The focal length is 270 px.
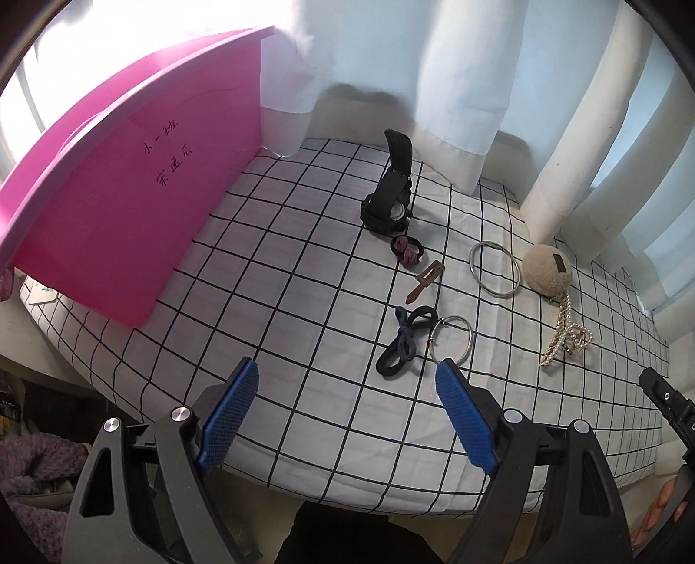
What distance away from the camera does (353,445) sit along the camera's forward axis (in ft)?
0.62

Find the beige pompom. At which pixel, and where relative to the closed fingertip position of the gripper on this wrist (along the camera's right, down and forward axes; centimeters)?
(547, 269), offset (22.6, -5.9, 10.8)

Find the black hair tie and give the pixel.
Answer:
(406,340)

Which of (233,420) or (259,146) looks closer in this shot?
(233,420)

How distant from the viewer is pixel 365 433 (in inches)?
7.64

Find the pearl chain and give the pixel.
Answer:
[564, 338]

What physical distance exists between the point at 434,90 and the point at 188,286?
13.44 inches

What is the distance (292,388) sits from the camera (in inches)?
8.09

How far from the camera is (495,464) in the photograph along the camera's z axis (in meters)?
0.05

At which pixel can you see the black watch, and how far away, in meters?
[388, 204], 0.237 meters

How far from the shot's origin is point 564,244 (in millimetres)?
309

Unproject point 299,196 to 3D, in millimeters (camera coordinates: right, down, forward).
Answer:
(-56, -110, 294)

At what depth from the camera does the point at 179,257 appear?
240 mm

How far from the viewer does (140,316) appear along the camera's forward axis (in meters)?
0.20

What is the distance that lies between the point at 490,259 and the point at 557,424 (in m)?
0.21

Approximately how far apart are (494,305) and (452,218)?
117 millimetres

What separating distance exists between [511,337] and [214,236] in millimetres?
336

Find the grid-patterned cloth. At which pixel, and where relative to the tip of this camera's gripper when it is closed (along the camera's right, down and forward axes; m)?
(304, 303), offset (-0.039, -0.022, 0.108)

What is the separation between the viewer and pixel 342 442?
18.9 centimetres

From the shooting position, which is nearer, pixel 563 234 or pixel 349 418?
pixel 349 418

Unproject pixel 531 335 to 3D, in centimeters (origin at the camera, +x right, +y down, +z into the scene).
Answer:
(20.3, 5.0, 24.2)

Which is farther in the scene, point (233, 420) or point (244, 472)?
point (244, 472)

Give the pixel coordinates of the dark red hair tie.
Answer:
(408, 251)
